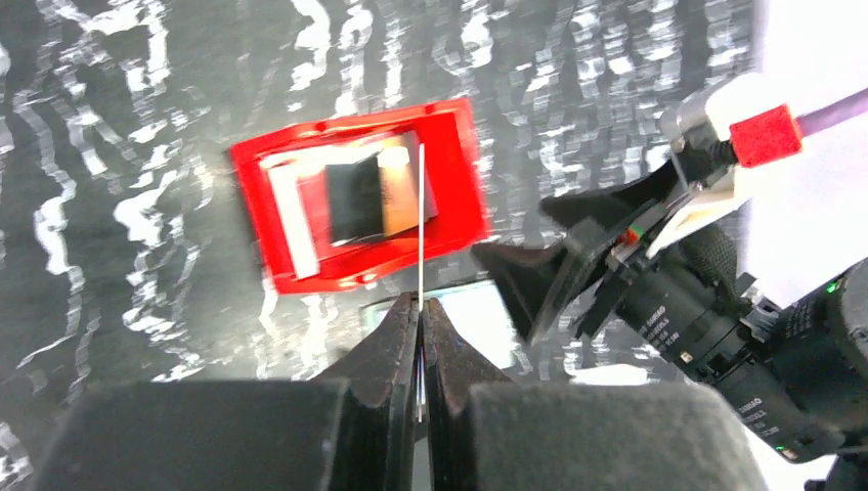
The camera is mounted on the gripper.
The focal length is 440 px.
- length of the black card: 71 mm
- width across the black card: 48 mm
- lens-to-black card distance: 398 mm
